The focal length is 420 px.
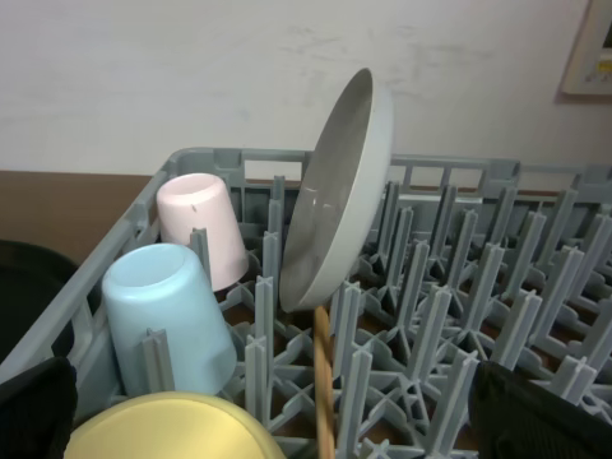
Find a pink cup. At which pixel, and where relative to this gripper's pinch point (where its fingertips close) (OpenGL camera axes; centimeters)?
(217, 245), offset (-6.5, 2.1, -24.5)

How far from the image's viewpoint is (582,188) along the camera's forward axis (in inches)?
17.80

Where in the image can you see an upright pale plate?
(338,191)

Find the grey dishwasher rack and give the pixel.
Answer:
(478, 255)

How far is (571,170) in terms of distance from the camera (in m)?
0.447

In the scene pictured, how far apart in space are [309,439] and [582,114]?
1.883 ft

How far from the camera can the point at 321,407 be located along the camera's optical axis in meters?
0.254

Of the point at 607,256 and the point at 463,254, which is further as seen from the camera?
the point at 607,256

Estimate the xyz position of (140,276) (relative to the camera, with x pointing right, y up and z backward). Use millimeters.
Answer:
(-96, -27, -234)

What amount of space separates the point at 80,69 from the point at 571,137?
68.6 cm

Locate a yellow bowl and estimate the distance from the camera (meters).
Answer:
(179, 430), 0.182 meters

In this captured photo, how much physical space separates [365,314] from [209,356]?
0.152 meters

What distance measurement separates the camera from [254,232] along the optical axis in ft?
1.471

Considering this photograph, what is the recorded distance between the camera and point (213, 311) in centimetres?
26.0

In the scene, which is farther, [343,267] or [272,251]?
[272,251]

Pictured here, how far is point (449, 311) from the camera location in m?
0.369

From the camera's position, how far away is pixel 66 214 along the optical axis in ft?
1.633

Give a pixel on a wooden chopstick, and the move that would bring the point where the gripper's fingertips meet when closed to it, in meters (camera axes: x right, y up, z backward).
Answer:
(323,376), offset (0.019, -0.063, -0.180)

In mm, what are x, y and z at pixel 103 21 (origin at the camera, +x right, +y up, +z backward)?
(-264, 273, -515)

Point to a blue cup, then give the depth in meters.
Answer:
[166,319], 0.230 meters

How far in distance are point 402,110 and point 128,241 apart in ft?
1.394

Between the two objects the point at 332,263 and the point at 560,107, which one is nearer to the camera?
the point at 332,263

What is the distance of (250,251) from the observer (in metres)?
0.413
